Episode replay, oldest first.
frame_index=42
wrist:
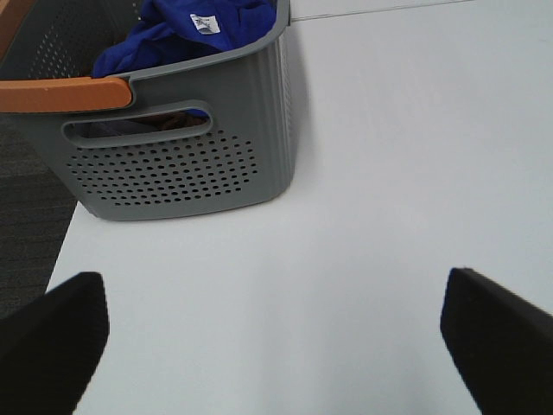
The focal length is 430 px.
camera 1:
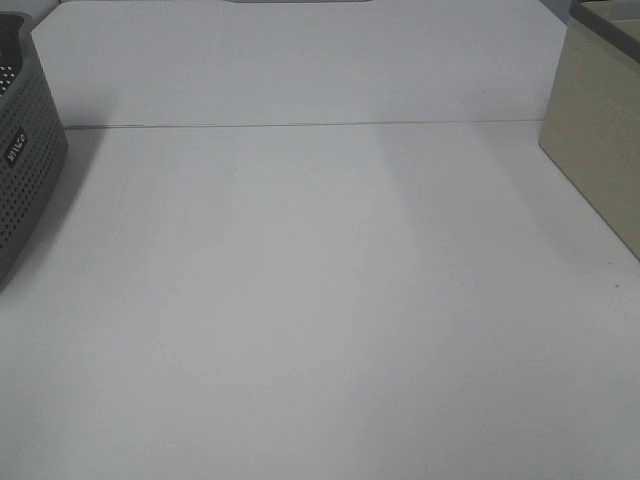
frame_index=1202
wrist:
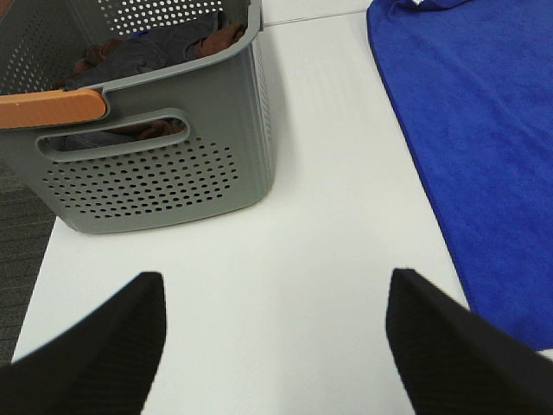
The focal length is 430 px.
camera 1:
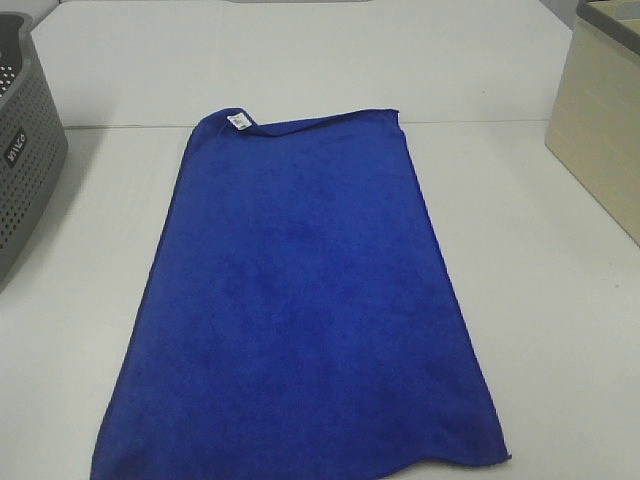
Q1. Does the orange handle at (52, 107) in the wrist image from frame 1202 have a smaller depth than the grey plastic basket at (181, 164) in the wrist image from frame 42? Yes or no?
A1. Yes

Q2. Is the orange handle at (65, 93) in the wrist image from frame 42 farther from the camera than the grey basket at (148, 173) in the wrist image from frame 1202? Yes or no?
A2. No

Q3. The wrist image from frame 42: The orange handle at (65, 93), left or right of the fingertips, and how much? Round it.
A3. 15 centimeters left

